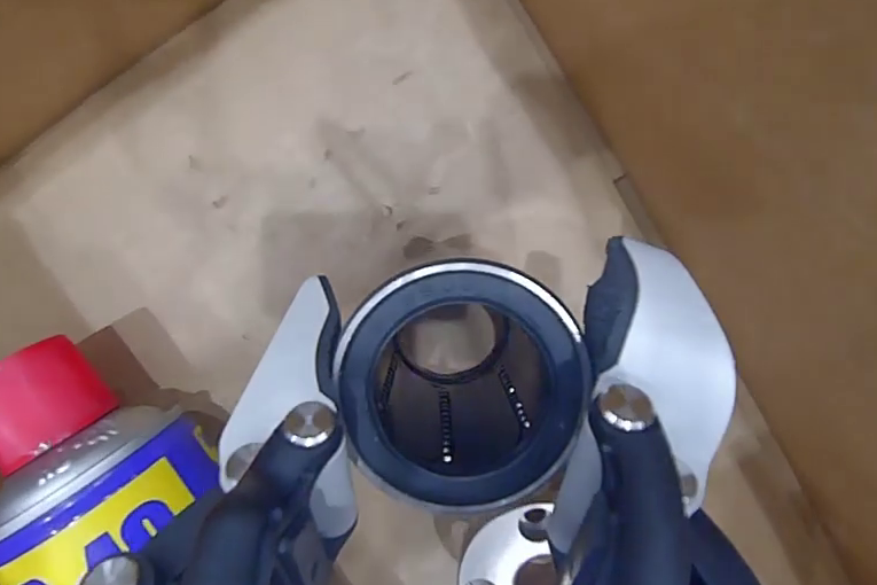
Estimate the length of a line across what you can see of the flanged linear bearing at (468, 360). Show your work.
Actual size ≈ 4.7 cm
Edges: (415, 501), (505, 267)
Apparent size = √((505 − 415)² + (501 − 267)²) = 251 px
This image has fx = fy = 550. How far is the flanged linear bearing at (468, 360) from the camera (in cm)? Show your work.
Distance from the camera = focal length × actual size / apparent size = 550 × 4.7 / 251 = 10.3 cm
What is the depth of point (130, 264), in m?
0.179
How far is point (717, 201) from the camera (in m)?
0.123
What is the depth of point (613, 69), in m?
0.131
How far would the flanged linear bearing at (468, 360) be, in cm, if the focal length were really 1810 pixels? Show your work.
Distance from the camera = focal length × actual size / apparent size = 1810 × 4.7 / 251 = 33.9 cm
